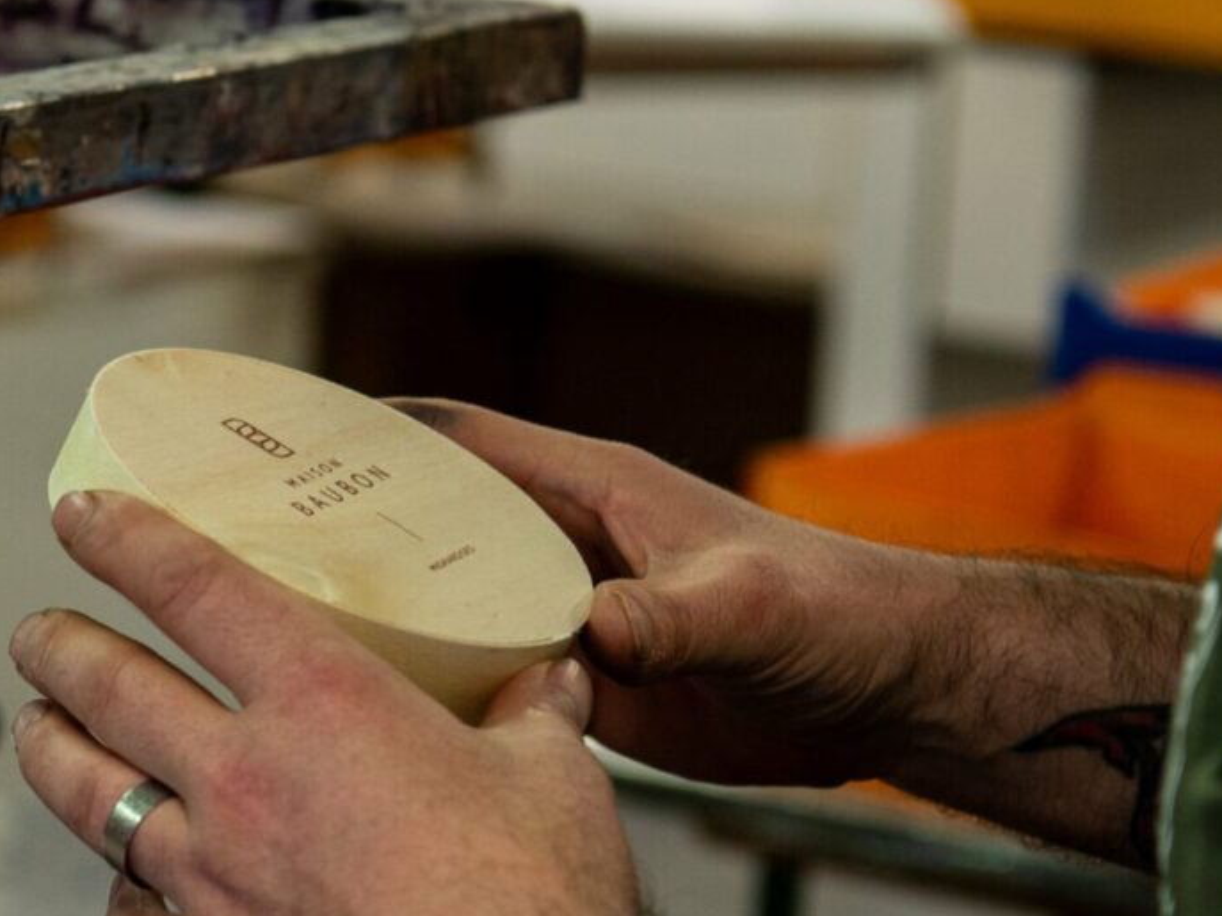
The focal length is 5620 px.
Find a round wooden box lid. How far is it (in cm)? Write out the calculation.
Position in the image: (344, 514)
Edges: (98, 385), (577, 632)
Size in the image = sqrt((577 - 98)^2 + (632 - 385)^2) = 539 px
Physical size: about 14.0 cm
Depth = focal length * physical size / size in the image = 5620 * 14.0 / 539 = 146.0 cm
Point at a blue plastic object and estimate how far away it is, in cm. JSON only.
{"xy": [1142, 344], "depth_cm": 283.9}
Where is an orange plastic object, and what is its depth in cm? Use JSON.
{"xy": [1037, 474], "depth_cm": 265.2}
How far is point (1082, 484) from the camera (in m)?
2.682
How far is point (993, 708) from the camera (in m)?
1.591
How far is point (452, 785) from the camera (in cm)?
137.6
